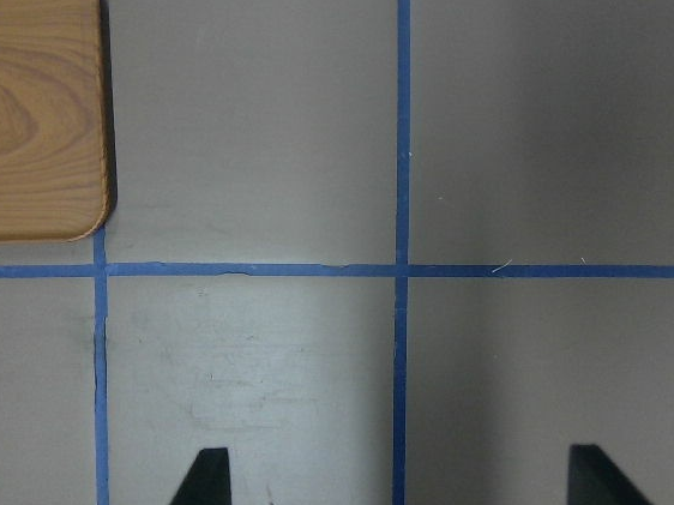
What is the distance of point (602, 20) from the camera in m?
0.428

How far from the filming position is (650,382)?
43.7cm

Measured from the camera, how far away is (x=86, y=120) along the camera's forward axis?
17.45 inches

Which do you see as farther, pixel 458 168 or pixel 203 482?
pixel 458 168

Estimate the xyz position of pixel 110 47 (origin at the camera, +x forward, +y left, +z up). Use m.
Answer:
(0.443, 0.178, 0.162)

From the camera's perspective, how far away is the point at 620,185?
1.417 feet

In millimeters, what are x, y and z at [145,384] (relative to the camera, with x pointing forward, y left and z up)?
(452, 154, -107)

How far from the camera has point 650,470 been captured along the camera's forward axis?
0.439 meters

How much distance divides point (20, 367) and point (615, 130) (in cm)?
51.2

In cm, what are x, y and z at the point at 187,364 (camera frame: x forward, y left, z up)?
(45.0, 12.0, -9.0)

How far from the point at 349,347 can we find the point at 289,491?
12.8 centimetres

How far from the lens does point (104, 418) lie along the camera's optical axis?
1.491 ft

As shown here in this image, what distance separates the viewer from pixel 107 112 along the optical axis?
445 mm

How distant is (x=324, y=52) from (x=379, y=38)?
0.044 m

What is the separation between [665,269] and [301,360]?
0.299 metres

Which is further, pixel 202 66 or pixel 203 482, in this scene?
pixel 202 66

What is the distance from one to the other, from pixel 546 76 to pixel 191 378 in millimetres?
370

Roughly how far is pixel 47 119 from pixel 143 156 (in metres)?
0.080

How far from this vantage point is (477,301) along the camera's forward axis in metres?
0.440

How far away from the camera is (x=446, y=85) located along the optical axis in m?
0.434
